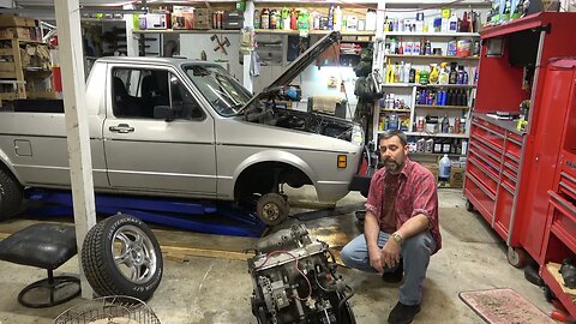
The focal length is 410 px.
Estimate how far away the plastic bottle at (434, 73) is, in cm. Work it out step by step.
Endpoints: (435, 63), (432, 84)
Physical size ≈ 32.0 cm
Size in pixels = √((435 - 432)² + (84 - 63)²) = 21 px
Depth = focal length · physical size / size in pixels = 410 · 32.0 / 21 = 624.8 cm
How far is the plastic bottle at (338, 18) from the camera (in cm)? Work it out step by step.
Endpoints: (338, 6), (337, 31)
Physical size ≈ 39.5 cm
Size in pixels = √((338 - 337)² + (31 - 6)²) = 25 px
Depth = focal length · physical size / size in pixels = 410 · 39.5 / 25 = 647.8 cm
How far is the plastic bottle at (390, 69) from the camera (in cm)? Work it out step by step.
Endpoints: (389, 58), (389, 83)
Physical size ≈ 38.9 cm
Size in pixels = 83 - 58 = 25 px
Depth = focal length · physical size / size in pixels = 410 · 38.9 / 25 = 638.0 cm
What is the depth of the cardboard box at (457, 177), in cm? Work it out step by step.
Endpoints: (458, 167), (456, 188)
Physical size ≈ 32.6 cm
Size in pixels = √((458 - 456)² + (188 - 167)²) = 21 px
Depth = focal length · physical size / size in pixels = 410 · 32.6 / 21 = 636.5 cm
